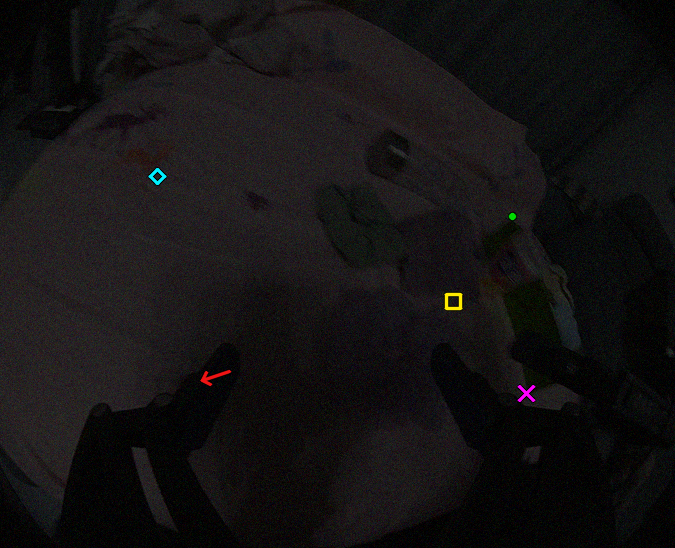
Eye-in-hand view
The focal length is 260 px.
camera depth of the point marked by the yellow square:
279 mm
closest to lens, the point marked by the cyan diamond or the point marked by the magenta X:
the point marked by the cyan diamond
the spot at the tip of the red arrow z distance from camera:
76 mm
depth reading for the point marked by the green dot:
661 mm
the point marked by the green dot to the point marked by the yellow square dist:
602 mm
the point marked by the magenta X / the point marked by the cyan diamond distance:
503 mm
